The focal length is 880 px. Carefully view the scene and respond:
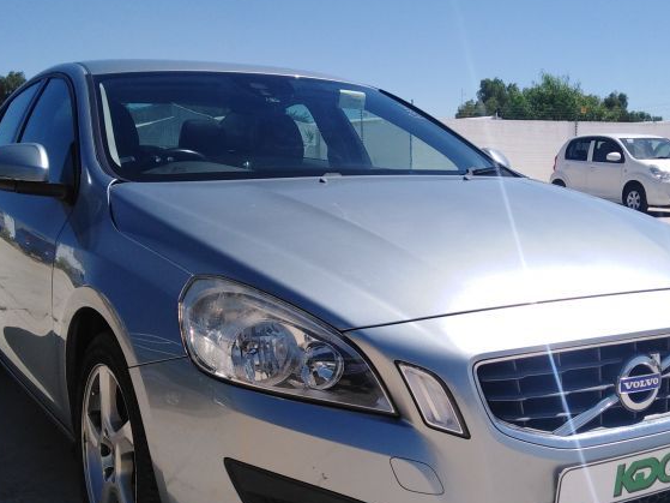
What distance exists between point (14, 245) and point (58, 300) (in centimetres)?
63

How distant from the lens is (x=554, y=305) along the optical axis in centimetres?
200

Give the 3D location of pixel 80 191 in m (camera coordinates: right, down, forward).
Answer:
(-0.77, -0.18, 2.74)

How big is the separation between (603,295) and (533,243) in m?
0.32

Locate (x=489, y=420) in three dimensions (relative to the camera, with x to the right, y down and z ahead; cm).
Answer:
(32, 35, 181)

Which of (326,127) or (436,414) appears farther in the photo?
(326,127)

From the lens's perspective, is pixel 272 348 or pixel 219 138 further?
pixel 219 138

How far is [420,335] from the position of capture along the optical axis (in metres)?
1.86

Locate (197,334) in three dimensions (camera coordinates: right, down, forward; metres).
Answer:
(-0.31, 0.19, 2.00)

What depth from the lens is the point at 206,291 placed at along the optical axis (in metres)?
2.03

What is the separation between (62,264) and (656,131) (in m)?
33.3

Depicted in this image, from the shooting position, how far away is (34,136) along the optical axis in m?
3.71

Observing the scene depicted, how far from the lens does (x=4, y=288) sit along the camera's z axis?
3.40 m

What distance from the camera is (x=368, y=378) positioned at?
184 centimetres

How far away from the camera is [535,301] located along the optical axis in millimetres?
1999

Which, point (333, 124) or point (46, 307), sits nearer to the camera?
point (46, 307)

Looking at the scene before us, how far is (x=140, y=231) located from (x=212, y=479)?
2.41 ft

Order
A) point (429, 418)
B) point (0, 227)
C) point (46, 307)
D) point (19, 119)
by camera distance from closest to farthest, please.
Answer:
point (429, 418) < point (46, 307) < point (0, 227) < point (19, 119)

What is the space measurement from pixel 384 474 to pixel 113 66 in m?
2.21

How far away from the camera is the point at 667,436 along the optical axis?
6.50 feet

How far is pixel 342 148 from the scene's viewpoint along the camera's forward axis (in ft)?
11.1

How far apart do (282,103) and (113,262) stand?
4.20 ft

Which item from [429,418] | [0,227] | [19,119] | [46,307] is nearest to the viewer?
[429,418]
